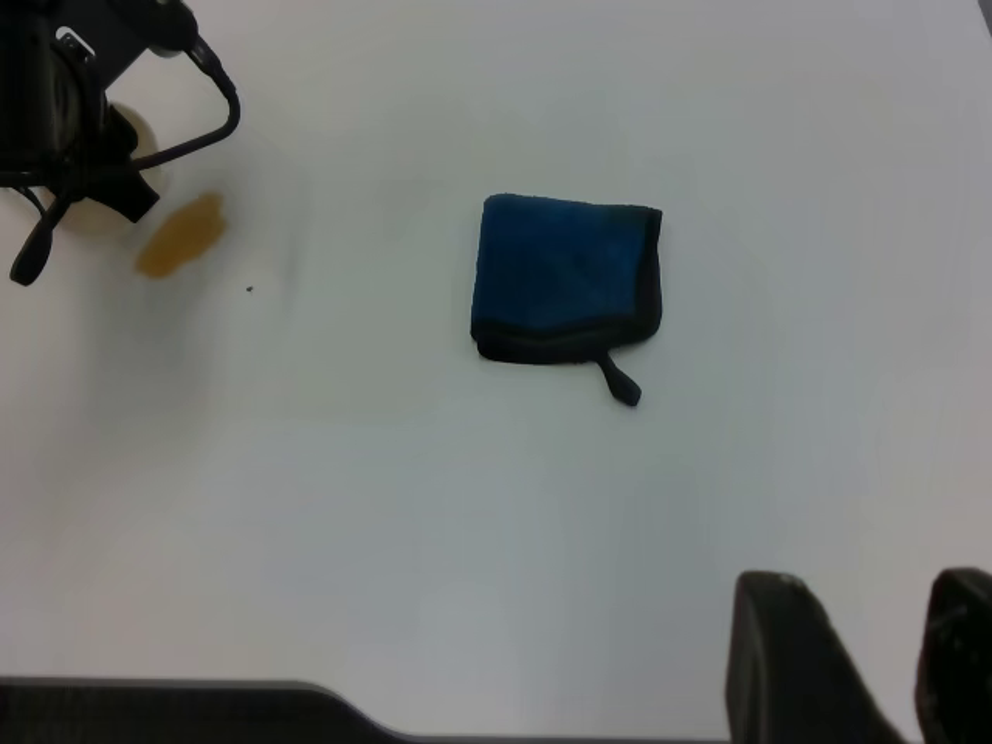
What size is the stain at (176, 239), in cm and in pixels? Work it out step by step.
Actual size ≈ 6.7 cm
Endpoints: (135, 265), (222, 212)
Size in pixels = sqrt((222 - 135)^2 + (265 - 212)^2) = 102 px
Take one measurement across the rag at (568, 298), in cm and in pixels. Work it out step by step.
Actual size ≈ 11.5 cm
Endpoints: (475, 289), (661, 308)
Size in pixels = sqrt((661 - 475)^2 + (308 - 289)^2) = 187 px
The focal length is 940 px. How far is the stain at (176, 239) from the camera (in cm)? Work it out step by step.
Distance = focal length * actual size / size in pixels = 940 * 6.7 / 102 = 61.7 cm
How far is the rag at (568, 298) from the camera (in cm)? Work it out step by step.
Distance = focal length * actual size / size in pixels = 940 * 11.5 / 187 = 57.8 cm
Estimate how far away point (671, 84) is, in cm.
69.2
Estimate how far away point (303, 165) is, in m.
0.66
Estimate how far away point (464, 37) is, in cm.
72.5
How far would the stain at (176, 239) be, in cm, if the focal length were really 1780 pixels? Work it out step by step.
Distance = focal length * actual size / size in pixels = 1780 * 6.7 / 102 = 116.9 cm
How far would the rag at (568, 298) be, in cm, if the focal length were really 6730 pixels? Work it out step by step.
Distance = focal length * actual size / size in pixels = 6730 * 11.5 / 187 = 413.9 cm
